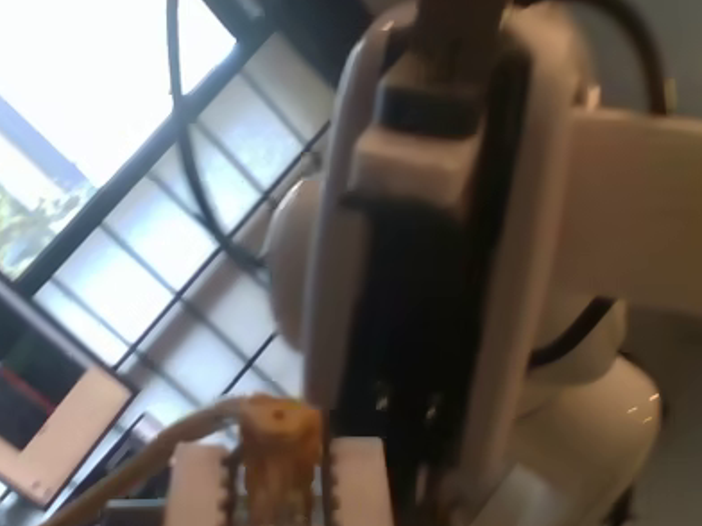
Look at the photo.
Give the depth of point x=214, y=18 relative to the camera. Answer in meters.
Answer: 2.96m
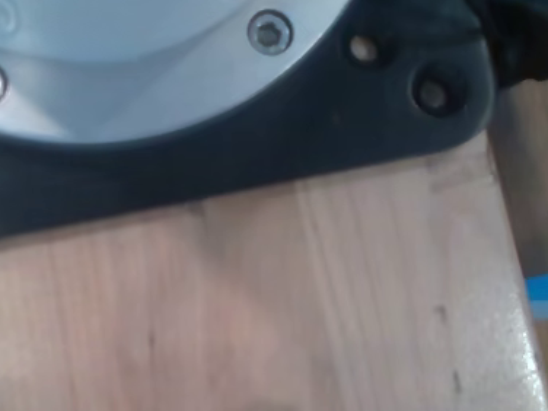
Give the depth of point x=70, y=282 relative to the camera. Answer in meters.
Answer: 0.18m
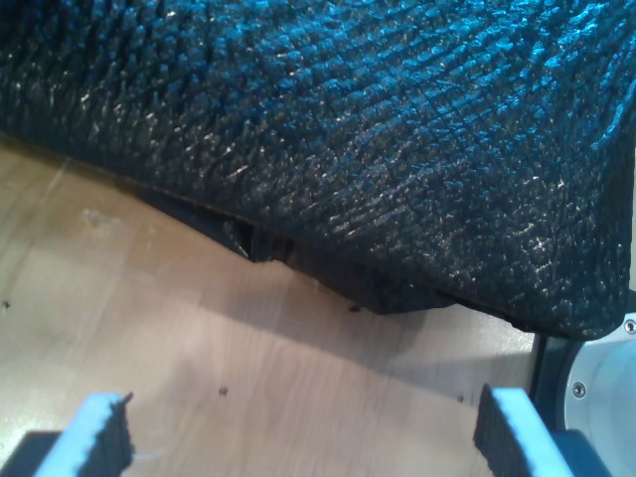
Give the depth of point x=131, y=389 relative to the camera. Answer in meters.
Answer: 0.30m
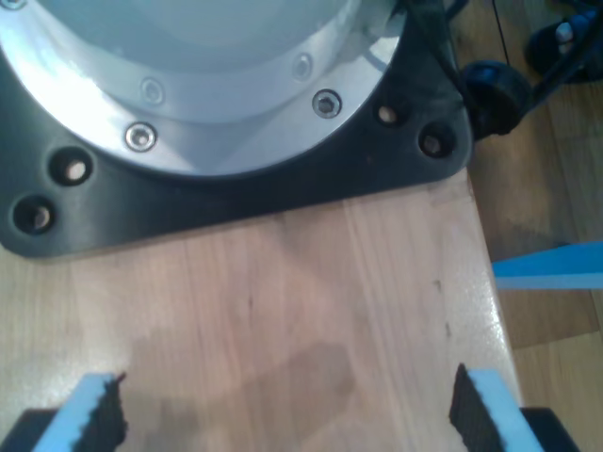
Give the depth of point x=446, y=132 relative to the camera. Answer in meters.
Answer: 0.19m
